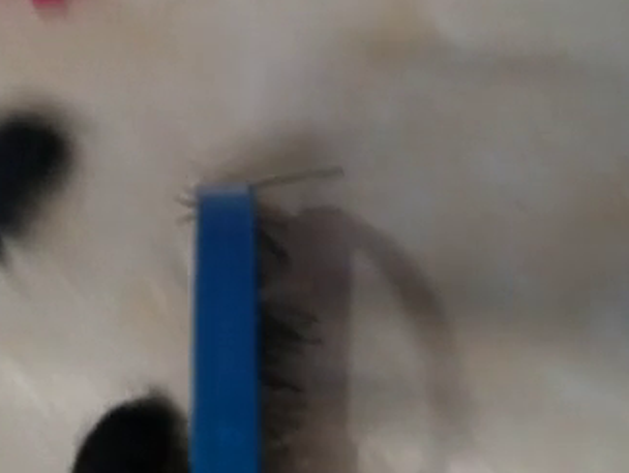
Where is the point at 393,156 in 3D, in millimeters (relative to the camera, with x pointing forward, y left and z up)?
(178, -14, 14)

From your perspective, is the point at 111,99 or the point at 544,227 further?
the point at 111,99

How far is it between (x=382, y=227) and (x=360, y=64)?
0.097 ft

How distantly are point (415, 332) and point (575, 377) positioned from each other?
0.098 ft

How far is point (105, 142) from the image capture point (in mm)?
194

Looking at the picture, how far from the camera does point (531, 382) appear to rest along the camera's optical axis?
176mm

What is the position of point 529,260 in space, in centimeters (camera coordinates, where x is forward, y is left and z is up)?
(17.3, -3.8, -0.4)

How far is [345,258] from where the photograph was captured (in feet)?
0.600

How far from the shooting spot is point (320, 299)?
185mm

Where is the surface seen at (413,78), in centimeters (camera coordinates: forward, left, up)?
(17.5, -1.8, 2.8)

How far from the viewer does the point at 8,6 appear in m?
0.197

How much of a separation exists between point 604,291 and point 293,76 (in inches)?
2.67

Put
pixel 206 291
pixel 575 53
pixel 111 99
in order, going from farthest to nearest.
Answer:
pixel 111 99 > pixel 575 53 > pixel 206 291

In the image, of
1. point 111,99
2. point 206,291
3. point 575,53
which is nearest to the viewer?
point 206,291

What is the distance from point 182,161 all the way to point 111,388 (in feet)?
0.166

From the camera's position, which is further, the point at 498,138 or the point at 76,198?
the point at 76,198

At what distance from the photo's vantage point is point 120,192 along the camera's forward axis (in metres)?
0.195

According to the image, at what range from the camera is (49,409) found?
0.207 meters

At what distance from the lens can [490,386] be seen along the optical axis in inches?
7.00

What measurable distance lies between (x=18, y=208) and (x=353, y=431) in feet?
0.273

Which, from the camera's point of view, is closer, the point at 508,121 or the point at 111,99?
the point at 508,121

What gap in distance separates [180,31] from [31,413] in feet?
0.292

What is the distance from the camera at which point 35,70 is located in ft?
0.646
